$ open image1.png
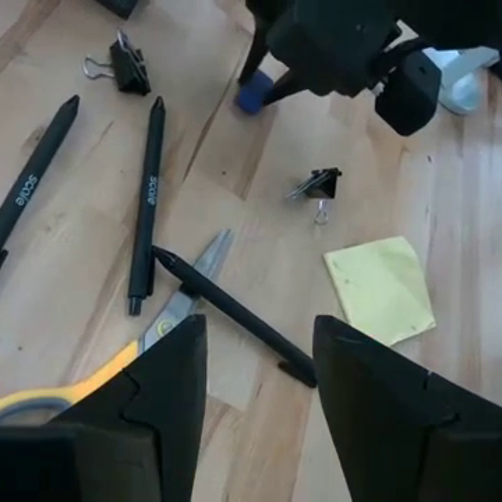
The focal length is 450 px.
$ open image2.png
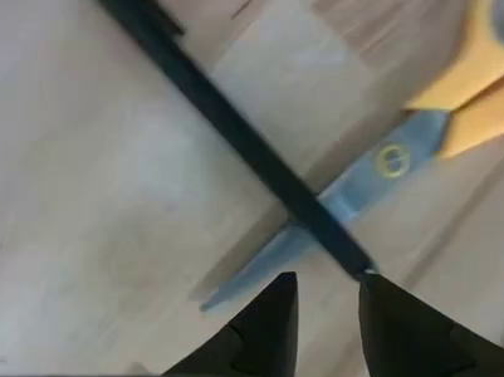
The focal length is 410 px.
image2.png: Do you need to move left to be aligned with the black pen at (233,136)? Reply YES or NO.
YES
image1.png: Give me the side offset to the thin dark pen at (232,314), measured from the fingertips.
left by 0.4 cm
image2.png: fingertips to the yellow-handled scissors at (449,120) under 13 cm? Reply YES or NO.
YES
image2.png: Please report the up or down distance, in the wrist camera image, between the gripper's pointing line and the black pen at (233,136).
up by 3.7 cm
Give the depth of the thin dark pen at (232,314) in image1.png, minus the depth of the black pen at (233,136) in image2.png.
13.8 cm
